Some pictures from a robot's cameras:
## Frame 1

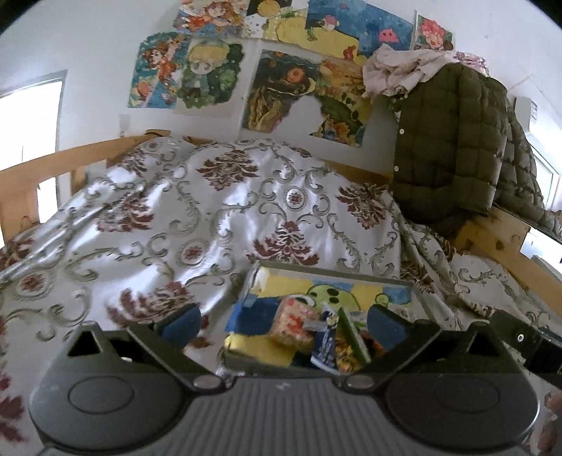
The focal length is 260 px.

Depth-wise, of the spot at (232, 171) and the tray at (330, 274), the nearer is the tray at (330, 274).
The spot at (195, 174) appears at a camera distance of 63.6cm.
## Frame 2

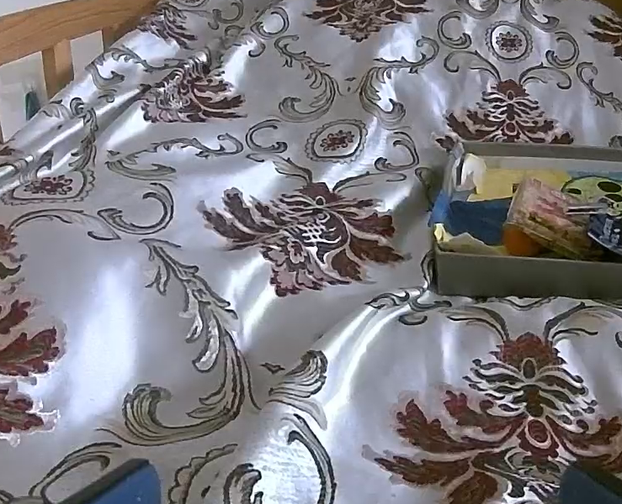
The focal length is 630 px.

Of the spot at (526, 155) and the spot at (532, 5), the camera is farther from the spot at (532, 5).
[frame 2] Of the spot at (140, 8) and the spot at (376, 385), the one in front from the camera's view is the spot at (376, 385).
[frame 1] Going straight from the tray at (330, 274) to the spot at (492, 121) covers 69.1cm.
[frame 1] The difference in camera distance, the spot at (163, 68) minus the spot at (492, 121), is 33.0cm.
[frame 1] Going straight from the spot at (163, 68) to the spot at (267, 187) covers 82.1cm.
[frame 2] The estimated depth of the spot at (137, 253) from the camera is 36.8cm.
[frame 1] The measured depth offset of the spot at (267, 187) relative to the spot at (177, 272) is 22.0cm.
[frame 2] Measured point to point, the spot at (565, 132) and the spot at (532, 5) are 24.7cm apart.
